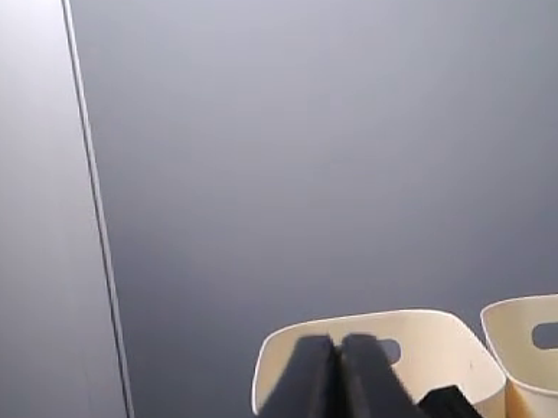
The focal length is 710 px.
Input: What's the z-distance of the surface at (499, 208) from the camera?
Output: 902 millimetres
Input: Depth to the surface at (528, 304), please.
Output: 645 millimetres
Input: What is the distance between the surface at (244, 38) and the surface at (528, 304), measured point to point?
Output: 486 millimetres
Input: Tell which is farther away: the surface at (408, 6) or the surface at (140, 340).
Output: the surface at (140, 340)
Input: Guess how far the surface at (244, 38) is from the lens.
Output: 905 millimetres
Input: Is the surface at (143, 214) less than 800 millimetres away from where the picture was taken? Answer yes or no.
Output: no
